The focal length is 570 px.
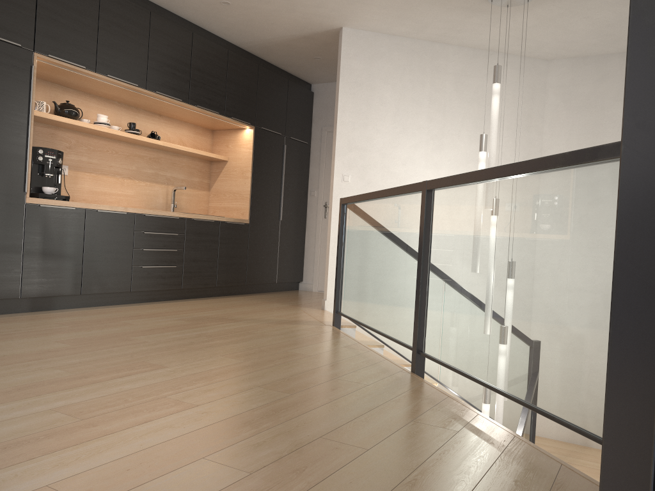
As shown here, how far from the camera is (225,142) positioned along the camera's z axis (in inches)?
257

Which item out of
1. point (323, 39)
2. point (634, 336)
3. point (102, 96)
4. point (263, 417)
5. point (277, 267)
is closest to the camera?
point (634, 336)

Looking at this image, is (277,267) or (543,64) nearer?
(543,64)

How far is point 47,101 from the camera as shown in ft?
15.8

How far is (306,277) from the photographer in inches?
291

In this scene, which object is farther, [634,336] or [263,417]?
[263,417]

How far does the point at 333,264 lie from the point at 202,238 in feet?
4.52

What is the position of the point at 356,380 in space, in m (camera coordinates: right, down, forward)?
(0.14, 0.65, 2.71)

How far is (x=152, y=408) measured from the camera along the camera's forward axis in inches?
82.9

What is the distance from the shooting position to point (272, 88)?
6613 mm

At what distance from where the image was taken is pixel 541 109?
597cm

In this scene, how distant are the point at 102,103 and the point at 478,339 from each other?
435cm

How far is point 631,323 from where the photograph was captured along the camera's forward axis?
21.4 inches

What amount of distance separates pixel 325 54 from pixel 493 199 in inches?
171

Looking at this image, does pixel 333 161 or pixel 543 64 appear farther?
pixel 543 64

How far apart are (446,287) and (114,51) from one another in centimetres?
355

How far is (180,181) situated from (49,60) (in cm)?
218

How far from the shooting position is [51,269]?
4300 millimetres

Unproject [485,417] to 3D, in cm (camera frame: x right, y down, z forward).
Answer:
(62, 68, 223)

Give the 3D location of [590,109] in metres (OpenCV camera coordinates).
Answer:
(2.67, -1.38, 5.76)

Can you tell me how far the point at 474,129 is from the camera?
5.77 metres

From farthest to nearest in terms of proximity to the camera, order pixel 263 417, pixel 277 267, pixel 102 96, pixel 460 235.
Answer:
pixel 277 267 → pixel 102 96 → pixel 460 235 → pixel 263 417

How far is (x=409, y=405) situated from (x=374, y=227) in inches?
61.8
